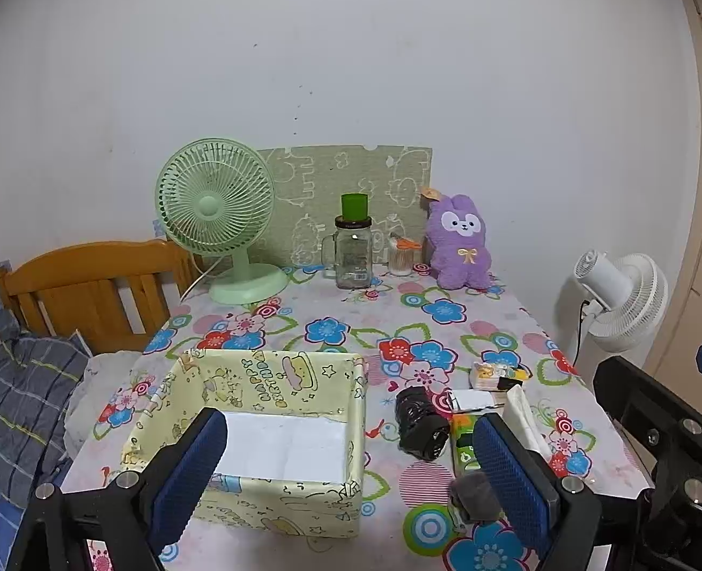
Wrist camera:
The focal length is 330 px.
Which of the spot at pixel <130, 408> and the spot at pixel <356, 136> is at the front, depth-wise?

the spot at pixel <130, 408>

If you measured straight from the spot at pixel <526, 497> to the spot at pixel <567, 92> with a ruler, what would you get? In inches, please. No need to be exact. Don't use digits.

thirty-seven inches

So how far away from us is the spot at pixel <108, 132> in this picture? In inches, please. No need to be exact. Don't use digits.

twenty-four inches

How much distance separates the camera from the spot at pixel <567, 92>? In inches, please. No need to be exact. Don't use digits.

twenty-four inches

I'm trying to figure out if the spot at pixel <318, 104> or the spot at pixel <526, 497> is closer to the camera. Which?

the spot at pixel <526, 497>

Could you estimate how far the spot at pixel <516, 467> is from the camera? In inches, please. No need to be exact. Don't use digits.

three inches

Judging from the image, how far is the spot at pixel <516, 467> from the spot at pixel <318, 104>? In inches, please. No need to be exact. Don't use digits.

twenty-nine inches

